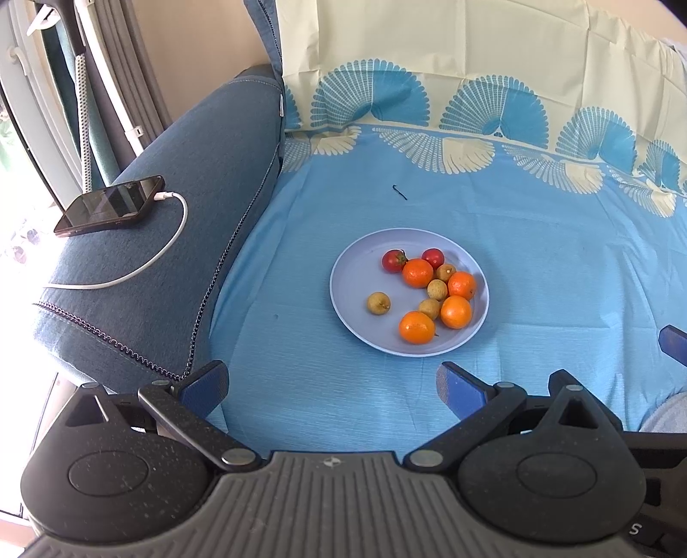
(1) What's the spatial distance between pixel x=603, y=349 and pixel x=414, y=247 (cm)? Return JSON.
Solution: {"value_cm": 31}
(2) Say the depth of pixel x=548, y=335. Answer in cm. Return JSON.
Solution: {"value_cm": 33}
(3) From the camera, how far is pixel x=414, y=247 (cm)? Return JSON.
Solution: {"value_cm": 43}
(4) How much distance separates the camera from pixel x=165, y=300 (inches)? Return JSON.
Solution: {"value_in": 11}
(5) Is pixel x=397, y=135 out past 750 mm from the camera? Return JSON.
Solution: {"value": false}
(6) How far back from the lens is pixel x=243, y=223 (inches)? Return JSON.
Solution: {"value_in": 18}
